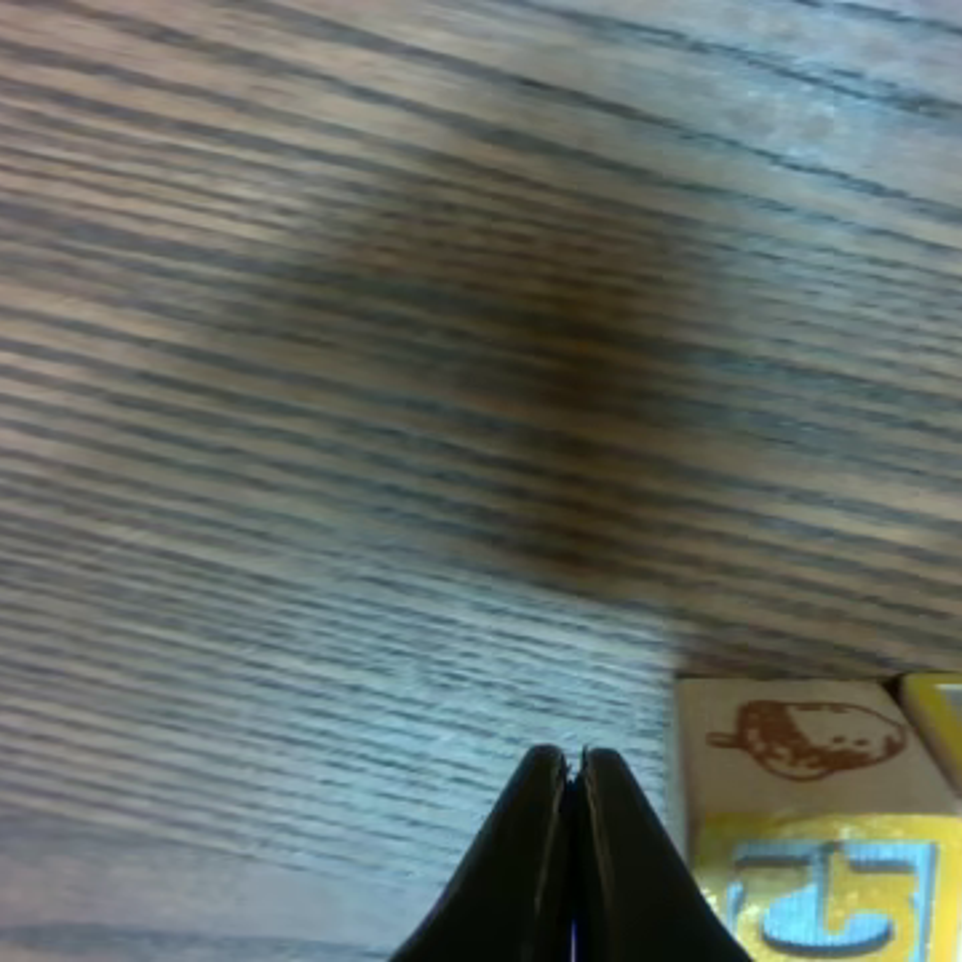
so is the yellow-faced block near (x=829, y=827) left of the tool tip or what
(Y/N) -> N
